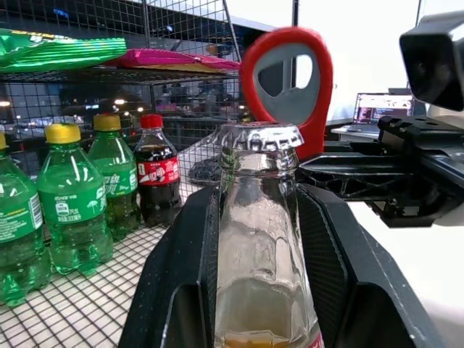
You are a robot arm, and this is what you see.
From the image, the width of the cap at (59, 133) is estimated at 0.019 m.
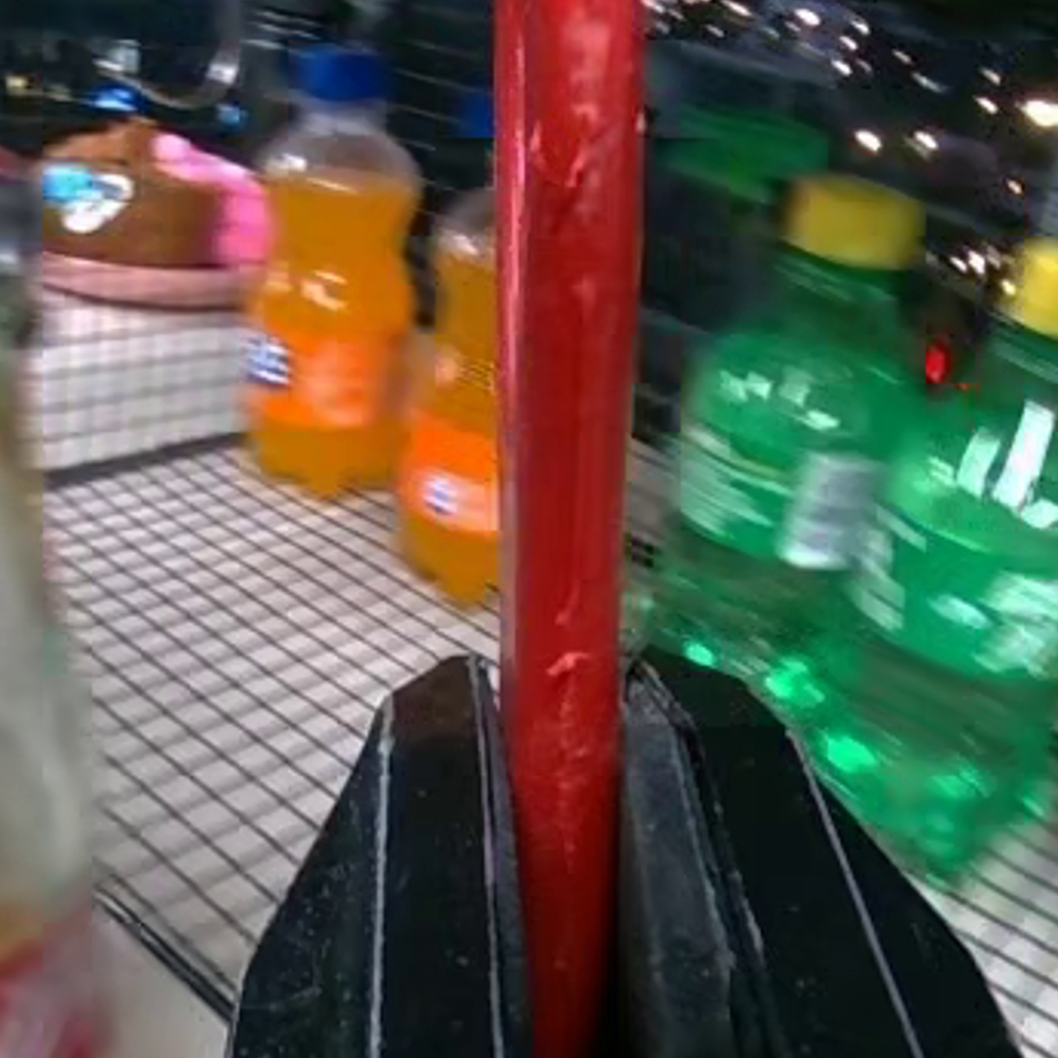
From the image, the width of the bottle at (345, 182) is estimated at 0.051 m.
